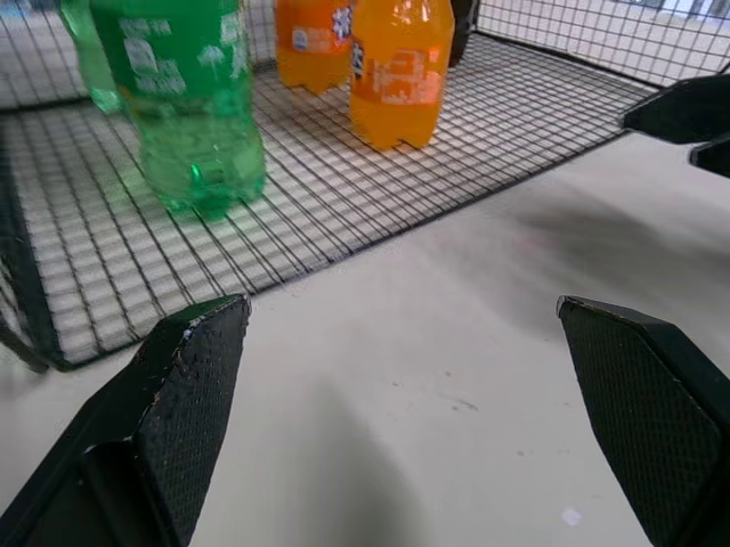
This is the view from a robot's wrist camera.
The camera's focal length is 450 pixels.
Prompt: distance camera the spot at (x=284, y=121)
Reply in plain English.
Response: From the viewpoint of this photo, the spot at (x=284, y=121) is 32.7 cm away.

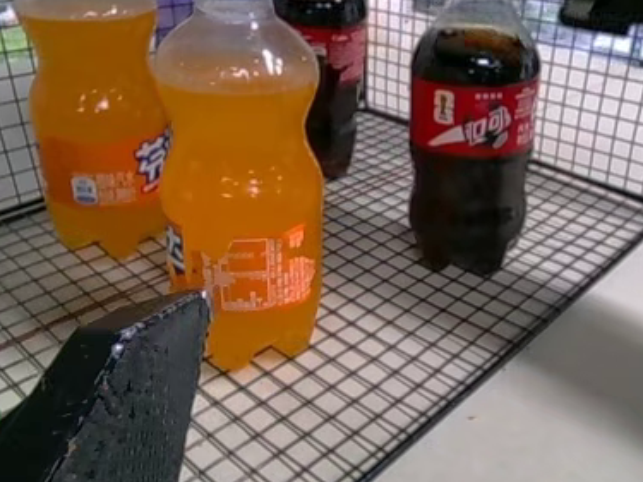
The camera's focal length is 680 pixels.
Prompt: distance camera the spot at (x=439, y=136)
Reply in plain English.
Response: From the viewpoint of this photo, the spot at (x=439, y=136) is 30.8 cm away.

